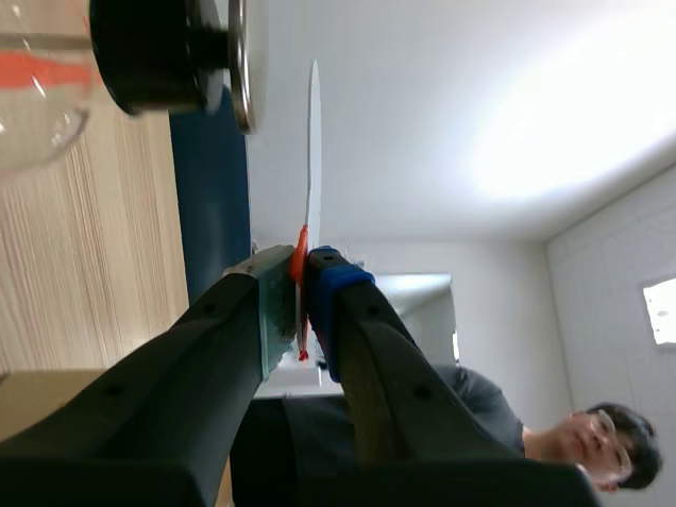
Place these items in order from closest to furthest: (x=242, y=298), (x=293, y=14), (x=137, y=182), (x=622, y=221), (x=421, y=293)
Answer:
(x=242, y=298), (x=137, y=182), (x=293, y=14), (x=622, y=221), (x=421, y=293)

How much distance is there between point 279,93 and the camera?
139.8 centimetres

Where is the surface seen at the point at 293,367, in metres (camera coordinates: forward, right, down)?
(2.247, -0.237, 0.613)

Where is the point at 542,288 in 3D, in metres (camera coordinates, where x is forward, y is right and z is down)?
(2.632, 1.310, 0.225)

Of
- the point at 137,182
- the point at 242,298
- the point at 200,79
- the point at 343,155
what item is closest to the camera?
the point at 242,298

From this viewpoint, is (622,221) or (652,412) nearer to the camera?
(652,412)

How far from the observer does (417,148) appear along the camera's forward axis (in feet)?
5.593

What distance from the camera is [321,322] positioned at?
104mm

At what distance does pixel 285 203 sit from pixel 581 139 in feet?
4.531

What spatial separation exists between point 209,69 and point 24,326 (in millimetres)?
213

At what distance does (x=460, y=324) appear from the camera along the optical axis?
100.83 inches

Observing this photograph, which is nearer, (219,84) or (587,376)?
(219,84)

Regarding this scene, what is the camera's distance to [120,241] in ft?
1.192

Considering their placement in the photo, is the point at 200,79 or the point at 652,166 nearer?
the point at 200,79

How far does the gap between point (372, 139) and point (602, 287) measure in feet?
5.140

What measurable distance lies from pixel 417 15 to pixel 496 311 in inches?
76.97

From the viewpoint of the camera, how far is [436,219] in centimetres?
236.9

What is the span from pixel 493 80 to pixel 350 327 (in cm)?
146.6

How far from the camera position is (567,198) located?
7.015ft

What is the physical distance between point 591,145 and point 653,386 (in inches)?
46.31

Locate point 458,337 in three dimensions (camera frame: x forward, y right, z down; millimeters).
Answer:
(2534, 738, 514)

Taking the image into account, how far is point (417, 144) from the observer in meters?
1.680

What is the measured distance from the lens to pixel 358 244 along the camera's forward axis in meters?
2.687
